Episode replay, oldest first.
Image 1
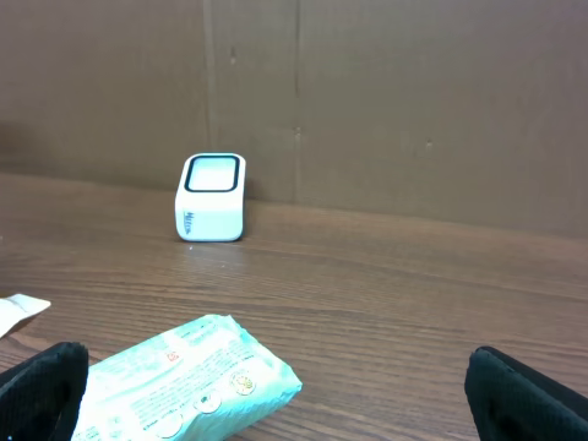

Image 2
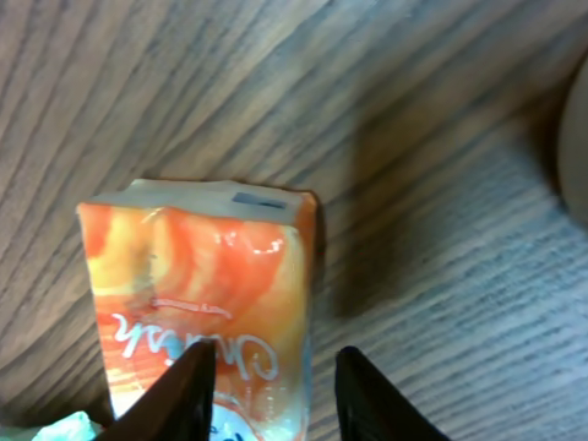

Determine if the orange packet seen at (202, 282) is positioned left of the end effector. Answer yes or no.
yes
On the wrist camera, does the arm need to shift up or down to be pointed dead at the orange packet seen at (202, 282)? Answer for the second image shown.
up
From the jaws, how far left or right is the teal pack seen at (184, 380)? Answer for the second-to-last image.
left: 4.5 cm
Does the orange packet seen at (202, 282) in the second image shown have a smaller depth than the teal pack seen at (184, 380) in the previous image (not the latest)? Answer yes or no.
yes
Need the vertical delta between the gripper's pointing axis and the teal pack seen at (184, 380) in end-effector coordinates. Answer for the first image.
down: 7.9 cm
